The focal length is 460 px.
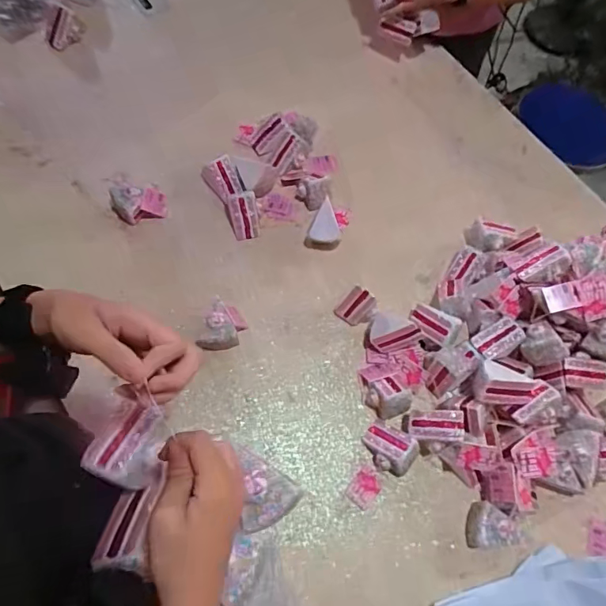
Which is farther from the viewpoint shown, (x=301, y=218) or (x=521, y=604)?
(x=301, y=218)

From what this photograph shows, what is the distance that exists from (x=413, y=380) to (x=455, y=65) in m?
0.84

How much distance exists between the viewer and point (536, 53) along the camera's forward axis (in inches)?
87.72

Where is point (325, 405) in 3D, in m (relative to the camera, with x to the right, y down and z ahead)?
(0.039, 0.177, 0.790)

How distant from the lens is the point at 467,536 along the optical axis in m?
0.72

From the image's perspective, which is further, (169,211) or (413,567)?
(169,211)

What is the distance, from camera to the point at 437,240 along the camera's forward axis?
3.062 feet

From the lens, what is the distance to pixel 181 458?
0.35m

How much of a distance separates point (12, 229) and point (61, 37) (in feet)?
1.50

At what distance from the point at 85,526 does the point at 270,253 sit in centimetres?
58.0

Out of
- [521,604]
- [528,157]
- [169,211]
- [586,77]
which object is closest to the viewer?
[521,604]

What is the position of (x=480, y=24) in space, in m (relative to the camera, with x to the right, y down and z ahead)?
(0.437, -0.684, 1.127)

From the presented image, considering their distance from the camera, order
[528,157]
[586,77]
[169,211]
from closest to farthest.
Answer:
[169,211] < [528,157] < [586,77]

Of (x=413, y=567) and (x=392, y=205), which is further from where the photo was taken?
(x=392, y=205)

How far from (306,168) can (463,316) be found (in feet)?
1.47

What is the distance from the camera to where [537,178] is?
1003mm

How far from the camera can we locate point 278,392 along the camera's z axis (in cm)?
79.0

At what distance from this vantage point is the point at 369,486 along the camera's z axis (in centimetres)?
74.4

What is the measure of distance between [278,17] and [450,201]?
87.6 centimetres

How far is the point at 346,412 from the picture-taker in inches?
31.08

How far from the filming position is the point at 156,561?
1.035ft

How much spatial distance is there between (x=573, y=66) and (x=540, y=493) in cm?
210.2

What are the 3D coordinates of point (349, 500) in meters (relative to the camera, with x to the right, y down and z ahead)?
(0.074, 0.316, 0.734)
